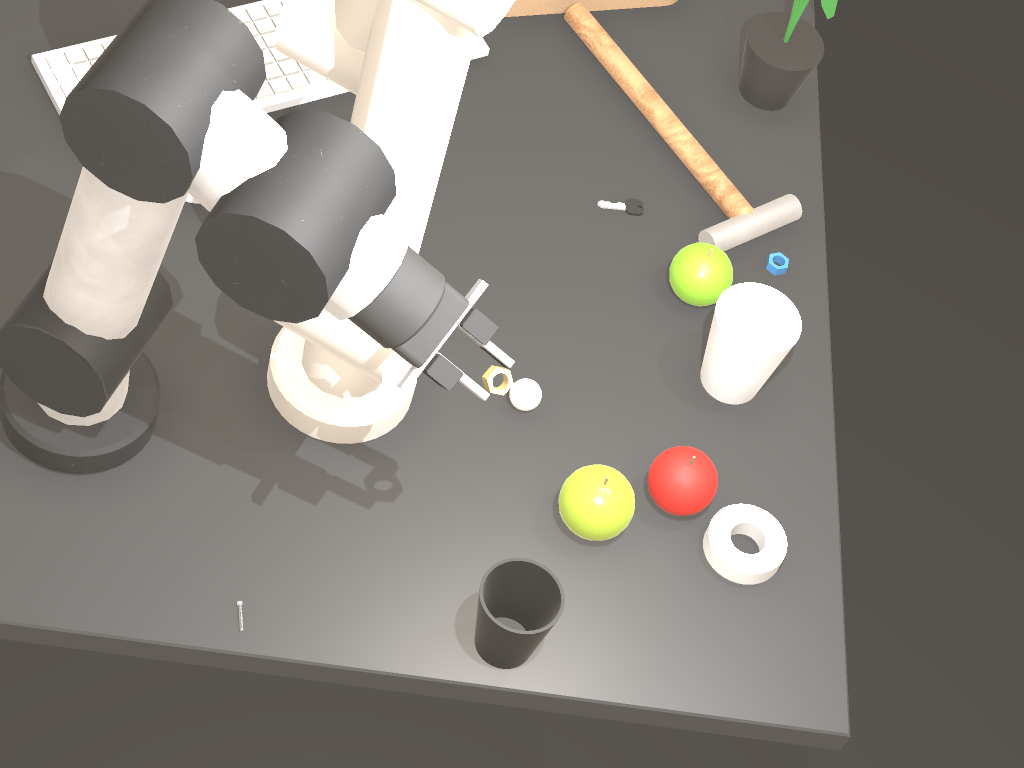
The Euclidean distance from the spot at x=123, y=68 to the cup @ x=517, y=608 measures 2 feet.
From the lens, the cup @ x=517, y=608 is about 6 feet away.
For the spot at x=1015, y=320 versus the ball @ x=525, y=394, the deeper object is the spot at x=1015, y=320.
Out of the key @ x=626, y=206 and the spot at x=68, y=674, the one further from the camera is the spot at x=68, y=674.
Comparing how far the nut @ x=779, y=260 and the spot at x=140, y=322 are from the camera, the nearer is the spot at x=140, y=322.
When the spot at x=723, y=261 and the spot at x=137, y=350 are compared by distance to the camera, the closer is the spot at x=137, y=350.
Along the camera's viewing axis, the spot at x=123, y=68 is 5 feet out.
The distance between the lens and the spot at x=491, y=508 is 6 feet.
